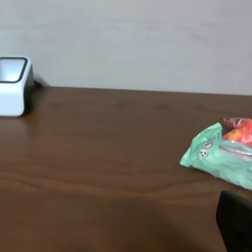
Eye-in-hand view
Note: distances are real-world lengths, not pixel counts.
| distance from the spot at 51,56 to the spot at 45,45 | 2.9 centimetres |
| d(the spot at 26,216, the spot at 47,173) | 7.5 centimetres |
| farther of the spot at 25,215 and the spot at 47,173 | the spot at 47,173 |
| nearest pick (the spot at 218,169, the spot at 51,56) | the spot at 218,169 |
